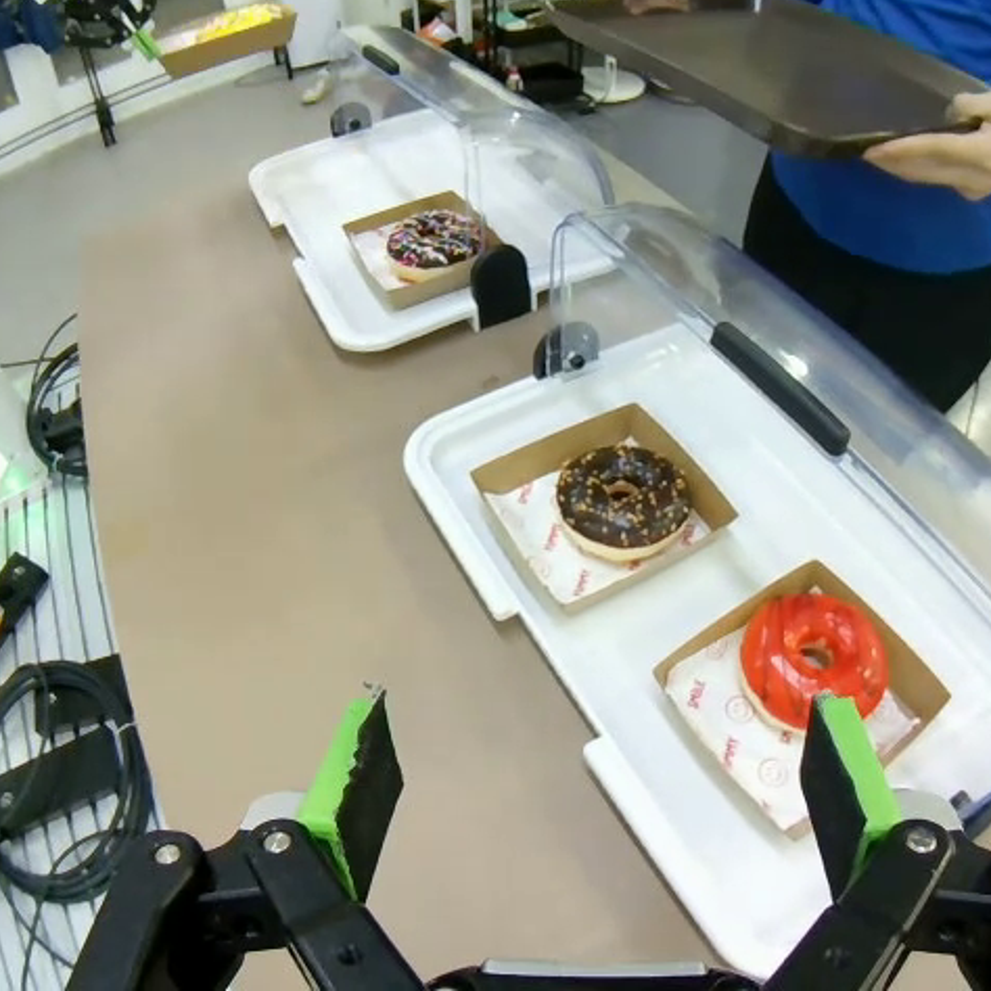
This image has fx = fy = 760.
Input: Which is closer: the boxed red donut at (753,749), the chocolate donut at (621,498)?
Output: boxed red donut
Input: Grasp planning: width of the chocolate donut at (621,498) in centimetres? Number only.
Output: 9.0
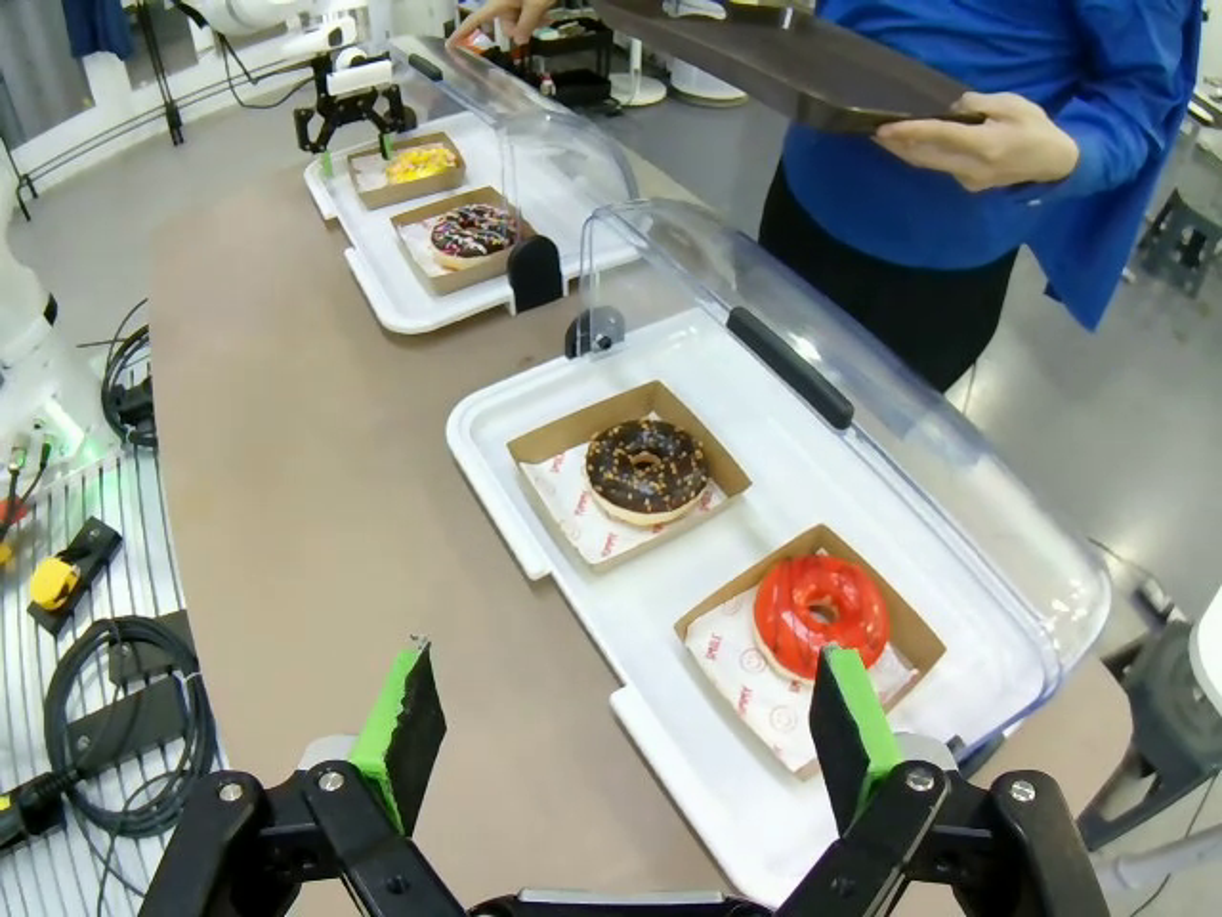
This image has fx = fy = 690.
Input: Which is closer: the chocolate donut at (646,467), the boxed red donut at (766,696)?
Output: boxed red donut
